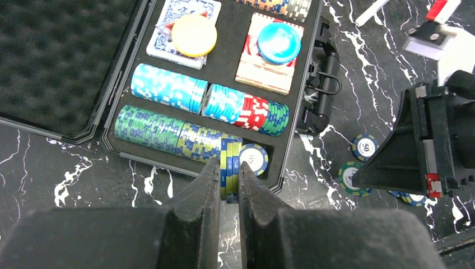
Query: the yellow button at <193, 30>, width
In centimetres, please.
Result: 4.9 cm or so.
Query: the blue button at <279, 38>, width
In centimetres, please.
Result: 4.9 cm or so.
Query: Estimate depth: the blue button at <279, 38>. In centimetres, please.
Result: I'd estimate 27.5 cm.
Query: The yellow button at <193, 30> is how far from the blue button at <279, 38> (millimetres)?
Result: Approximately 98 mm.
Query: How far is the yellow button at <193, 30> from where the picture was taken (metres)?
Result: It's 0.269 m away.
